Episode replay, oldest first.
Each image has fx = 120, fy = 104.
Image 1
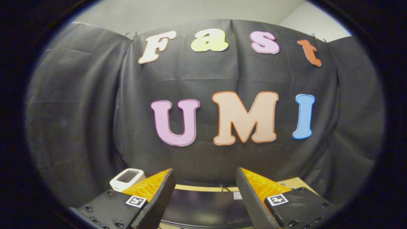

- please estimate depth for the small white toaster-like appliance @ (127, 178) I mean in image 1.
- 44.2 centimeters
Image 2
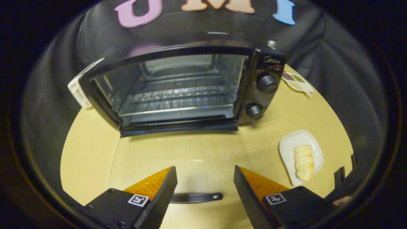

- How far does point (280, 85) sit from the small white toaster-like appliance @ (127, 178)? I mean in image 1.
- 99.3 centimeters
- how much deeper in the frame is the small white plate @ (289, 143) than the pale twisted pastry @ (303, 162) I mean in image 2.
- 5.8 centimeters
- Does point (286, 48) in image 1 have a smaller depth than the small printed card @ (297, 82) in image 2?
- no
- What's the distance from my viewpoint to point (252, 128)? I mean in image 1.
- 61.1 centimeters
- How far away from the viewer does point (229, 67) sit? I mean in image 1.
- 62.6 centimeters
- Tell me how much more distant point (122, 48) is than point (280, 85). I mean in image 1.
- 14.5 centimeters
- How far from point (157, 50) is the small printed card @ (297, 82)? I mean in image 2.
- 55.4 centimeters
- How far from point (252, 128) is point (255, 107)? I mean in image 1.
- 12.9 centimeters
